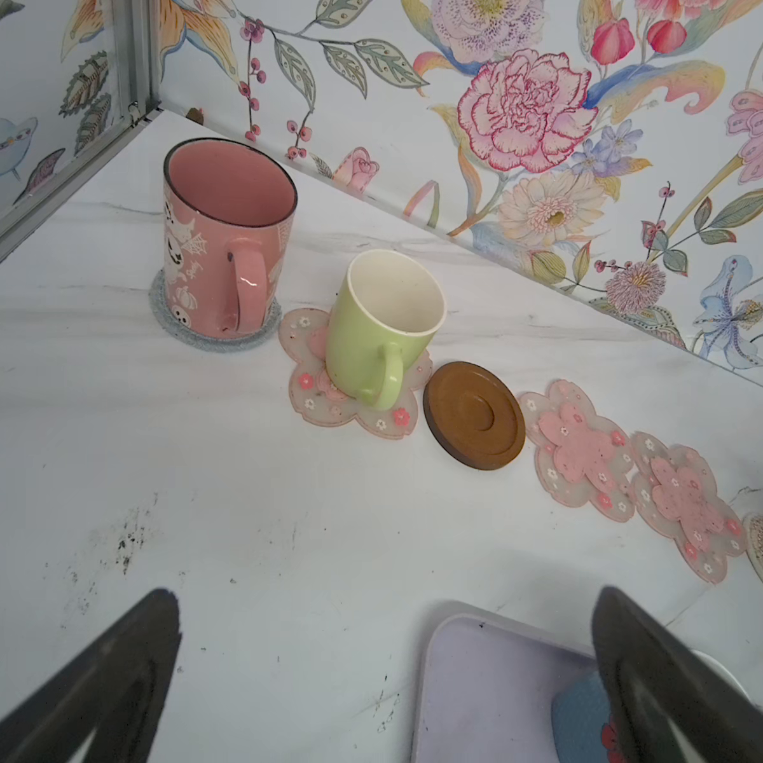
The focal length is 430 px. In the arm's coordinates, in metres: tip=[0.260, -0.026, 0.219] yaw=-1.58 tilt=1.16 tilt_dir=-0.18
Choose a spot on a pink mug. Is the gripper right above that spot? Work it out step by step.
Pink mug: at (229, 192)
Where the gripper would land: (252, 688)
Gap right in the picture ≈ -0.082 m
Gap up in the picture ≈ 0.291 m
Picture right, in the arm's axes = (cos(yaw), sin(yaw)) = (cos(-1.58), sin(-1.58)) = (-0.009, -1.000)
Picture up, in the arm's axes = (-sin(yaw), cos(yaw)) = (1.000, -0.009)
Move = gap right × picture right + gap up × picture up = -0.082 × (-0.009, -1.000) + 0.291 × (1.000, -0.009) = (0.292, 0.079) m
Target = tip + move = (0.260, -0.026) + (0.292, 0.079) = (0.552, 0.053) m
Distance to move = √(0.292² + 0.079²) = 0.302 m
Lined up (within 0.02 m)? 0.302 ≥ 0.02, so no
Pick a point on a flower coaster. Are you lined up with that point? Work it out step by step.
Flower coaster: at (585, 456)
Where the gripper would land: (252, 688)
Gap right in the picture ≈ 0.313 m
Gap up in the picture ≈ 0.194 m
Picture right, in the arm's axes = (cos(yaw), sin(yaw)) = (cos(-1.58), sin(-1.58)) = (-0.009, -1.000)
Picture up, in the arm's axes = (-sin(yaw), cos(yaw)) = (1.000, -0.009)
Move = gap right × picture right + gap up × picture up = 0.313 × (-0.009, -1.000) + 0.194 × (1.000, -0.009) = (0.191, -0.315) m
Target = tip + move = (0.260, -0.026) + (0.191, -0.315) = (0.451, -0.341) m
Distance to move = √(0.191² + (-0.315)²) = 0.368 m
Lined up (within 0.02 m)? 0.368 ≥ 0.02, so no
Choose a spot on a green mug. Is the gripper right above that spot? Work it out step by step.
Green mug: at (398, 300)
Where the gripper would land: (252, 688)
Gap right in the picture ≈ 0.067 m
Gap up in the picture ≈ 0.250 m
Picture right, in the arm's axes = (cos(yaw), sin(yaw)) = (cos(-1.58), sin(-1.58)) = (-0.009, -1.000)
Picture up, in the arm's axes = (-sin(yaw), cos(yaw)) = (1.000, -0.009)
Move = gap right × picture right + gap up × picture up = 0.067 × (-0.009, -1.000) + 0.250 × (1.000, -0.009) = (0.249, -0.069) m
Target = tip + move = (0.260, -0.026) + (0.249, -0.069) = (0.509, -0.095) m
Distance to move = √(0.249² + (-0.069)²) = 0.258 m
Lined up (within 0.02 m)? 0.258 ≥ 0.02, so no
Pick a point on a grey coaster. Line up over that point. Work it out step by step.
Grey coaster: at (216, 345)
Where the gripper would land: (252, 688)
Gap right in the picture ≈ -0.069 m
Gap up in the picture ≈ 0.220 m
Picture right, in the arm's axes = (cos(yaw), sin(yaw)) = (cos(-1.58), sin(-1.58)) = (-0.009, -1.000)
Picture up, in the arm's axes = (-sin(yaw), cos(yaw)) = (1.000, -0.009)
Move = gap right × picture right + gap up × picture up = -0.069 × (-0.009, -1.000) + 0.220 × (1.000, -0.009) = (0.221, 0.067) m
Target = tip + move = (0.260, -0.026) + (0.221, 0.067) = (0.481, 0.041) m
Distance to move = √(0.221² + 0.067²) = 0.231 m
Already lined up (within 0.02 m)? 0.231 ≥ 0.02, so no
